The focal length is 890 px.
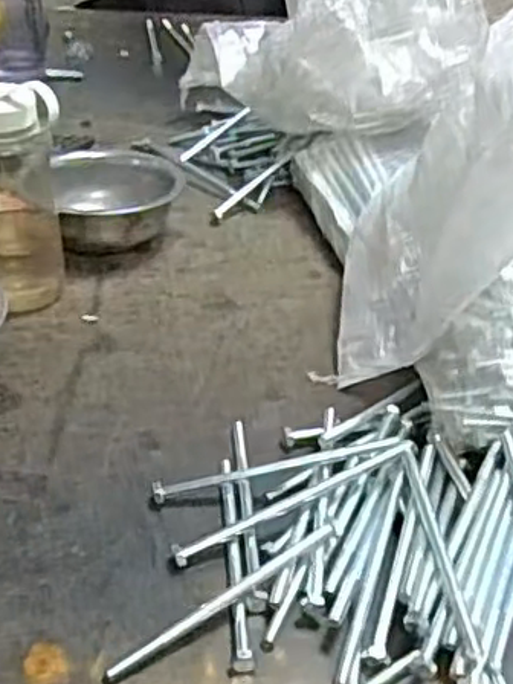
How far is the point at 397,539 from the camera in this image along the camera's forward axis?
635 millimetres

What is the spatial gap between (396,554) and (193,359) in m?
0.289

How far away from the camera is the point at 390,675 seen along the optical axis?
21.66 inches

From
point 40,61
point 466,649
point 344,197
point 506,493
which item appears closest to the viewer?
point 466,649

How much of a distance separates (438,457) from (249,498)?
0.154 meters

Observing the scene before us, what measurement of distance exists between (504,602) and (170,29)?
121.9cm

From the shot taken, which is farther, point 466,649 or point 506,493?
point 506,493

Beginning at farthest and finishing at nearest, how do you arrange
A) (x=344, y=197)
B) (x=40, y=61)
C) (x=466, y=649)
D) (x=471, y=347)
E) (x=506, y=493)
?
(x=40, y=61) → (x=344, y=197) → (x=471, y=347) → (x=506, y=493) → (x=466, y=649)

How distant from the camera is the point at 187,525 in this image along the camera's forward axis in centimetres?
65.5

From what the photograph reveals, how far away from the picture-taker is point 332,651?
0.566 meters

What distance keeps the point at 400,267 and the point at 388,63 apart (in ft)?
0.967

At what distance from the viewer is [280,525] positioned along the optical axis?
0.645 m

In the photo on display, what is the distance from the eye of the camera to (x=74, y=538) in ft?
2.089

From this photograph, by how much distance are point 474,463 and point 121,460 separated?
0.282 m

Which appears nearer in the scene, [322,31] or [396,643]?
[396,643]

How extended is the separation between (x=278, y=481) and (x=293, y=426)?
7.2cm

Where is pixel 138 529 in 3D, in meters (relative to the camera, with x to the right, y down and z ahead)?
(-0.088, 0.139, 0.648)

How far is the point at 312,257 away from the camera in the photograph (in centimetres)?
99.2

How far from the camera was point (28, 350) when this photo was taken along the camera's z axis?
81.3 cm

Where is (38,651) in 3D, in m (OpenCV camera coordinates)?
(-0.141, 0.200, 0.554)

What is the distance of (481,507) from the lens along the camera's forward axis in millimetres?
645

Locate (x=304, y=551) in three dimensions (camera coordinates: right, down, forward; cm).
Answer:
(3.4, 14.8, 61.6)

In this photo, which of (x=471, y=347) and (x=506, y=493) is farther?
(x=471, y=347)
